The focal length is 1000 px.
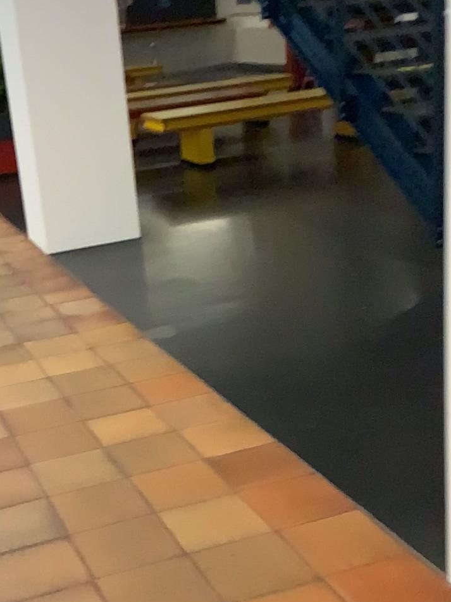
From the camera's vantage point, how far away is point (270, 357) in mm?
3884

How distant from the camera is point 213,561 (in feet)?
8.21

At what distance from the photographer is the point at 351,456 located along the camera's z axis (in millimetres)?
3013

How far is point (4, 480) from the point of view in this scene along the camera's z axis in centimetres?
303

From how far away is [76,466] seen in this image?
3.09m

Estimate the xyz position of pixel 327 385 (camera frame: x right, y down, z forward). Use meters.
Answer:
(0.36, 0.30, 3.55)

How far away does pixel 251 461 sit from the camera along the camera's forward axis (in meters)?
3.04

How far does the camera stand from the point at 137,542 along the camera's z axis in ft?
8.58

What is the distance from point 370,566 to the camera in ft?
8.03

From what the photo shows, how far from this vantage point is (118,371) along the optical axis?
3.87 metres
